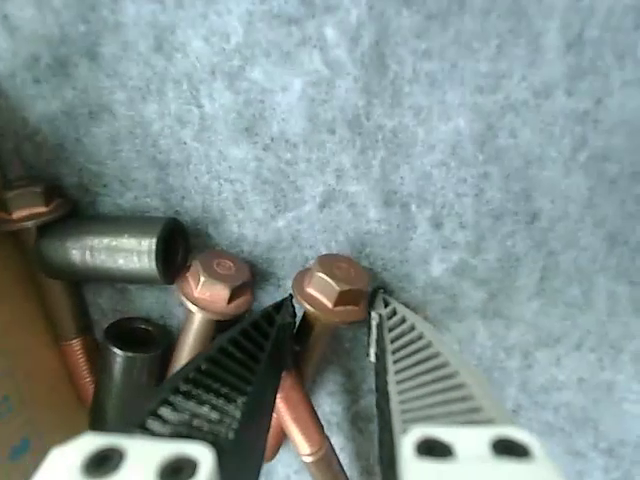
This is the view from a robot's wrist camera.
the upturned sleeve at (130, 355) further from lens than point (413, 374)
Yes
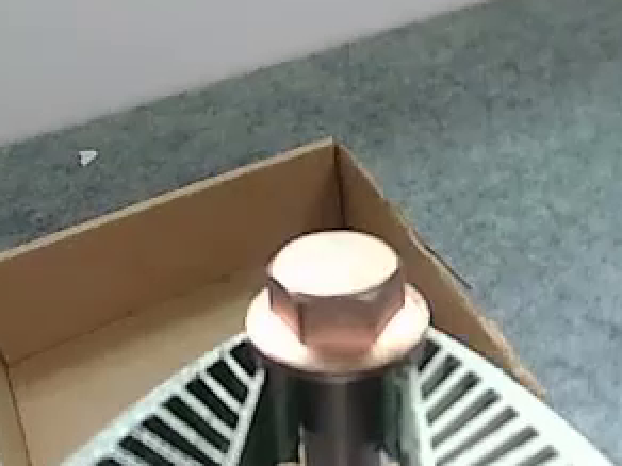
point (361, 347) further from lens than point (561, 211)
No
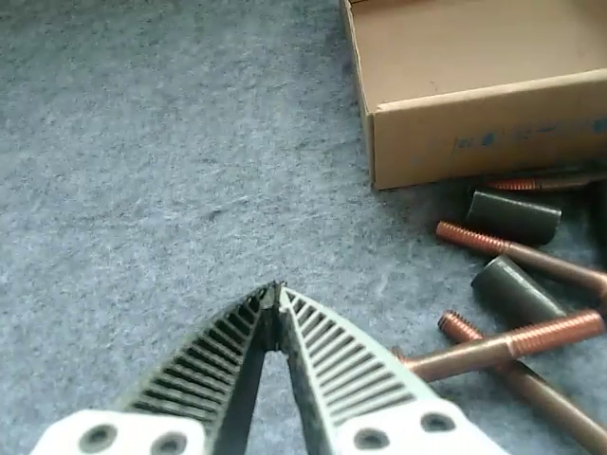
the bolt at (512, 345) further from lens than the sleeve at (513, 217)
No
